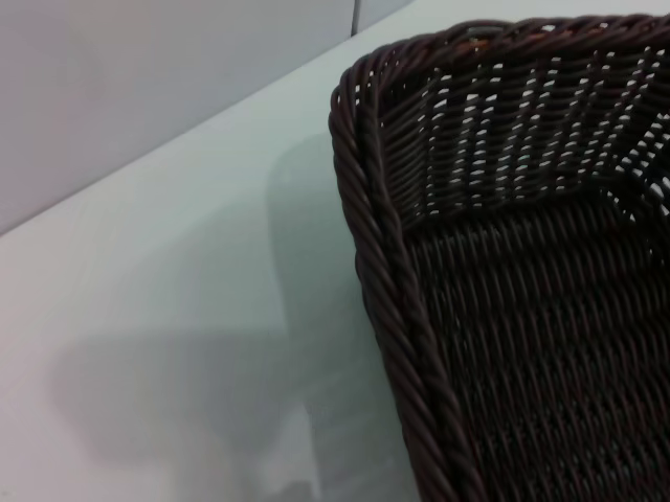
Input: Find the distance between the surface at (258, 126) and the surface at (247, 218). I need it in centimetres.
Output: Roughly 6.5 centimetres.
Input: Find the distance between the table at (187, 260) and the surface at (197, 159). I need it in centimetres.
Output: Roughly 6.7 centimetres.
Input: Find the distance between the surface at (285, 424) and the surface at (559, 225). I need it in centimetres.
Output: Roughly 20.0 centimetres.
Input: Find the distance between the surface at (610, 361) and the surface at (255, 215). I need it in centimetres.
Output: Roughly 21.4 centimetres.
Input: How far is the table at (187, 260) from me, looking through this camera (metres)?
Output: Roughly 0.361 metres.
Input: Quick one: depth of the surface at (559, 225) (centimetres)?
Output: Roughly 38.4 centimetres.
